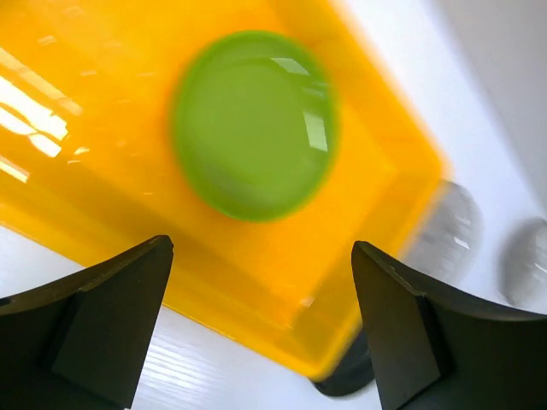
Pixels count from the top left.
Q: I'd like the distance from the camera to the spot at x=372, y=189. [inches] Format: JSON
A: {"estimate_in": 14.9}
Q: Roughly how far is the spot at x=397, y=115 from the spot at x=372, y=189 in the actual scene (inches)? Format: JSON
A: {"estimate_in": 3.9}
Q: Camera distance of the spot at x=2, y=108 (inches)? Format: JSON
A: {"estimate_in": 8.5}
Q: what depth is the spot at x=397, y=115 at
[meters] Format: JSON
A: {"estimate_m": 0.302}
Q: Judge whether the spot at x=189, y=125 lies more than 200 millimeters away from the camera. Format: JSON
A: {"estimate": true}
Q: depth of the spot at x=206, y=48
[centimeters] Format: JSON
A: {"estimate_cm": 27.0}
